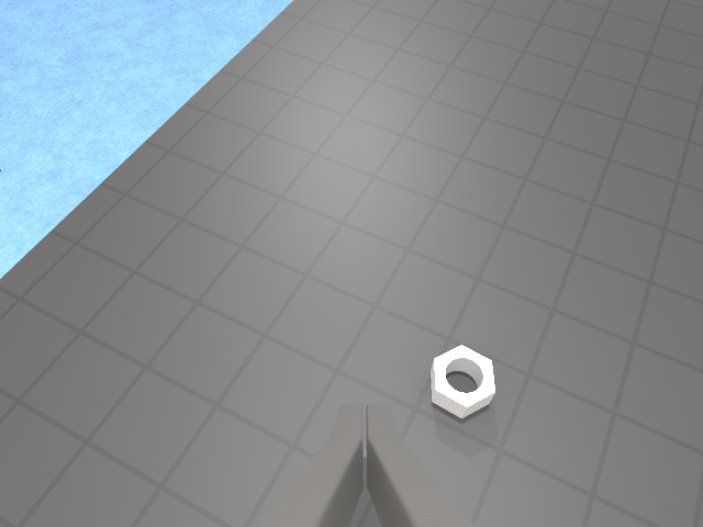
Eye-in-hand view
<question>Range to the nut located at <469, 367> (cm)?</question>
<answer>20.0 cm</answer>
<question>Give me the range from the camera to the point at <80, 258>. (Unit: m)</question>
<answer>0.230 m</answer>
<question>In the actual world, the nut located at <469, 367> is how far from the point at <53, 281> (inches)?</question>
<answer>6.2 in</answer>
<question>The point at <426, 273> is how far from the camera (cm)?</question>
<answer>22.8 cm</answer>
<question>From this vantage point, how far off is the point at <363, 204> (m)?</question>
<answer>0.248 m</answer>
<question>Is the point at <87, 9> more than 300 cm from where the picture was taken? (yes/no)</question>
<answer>no</answer>
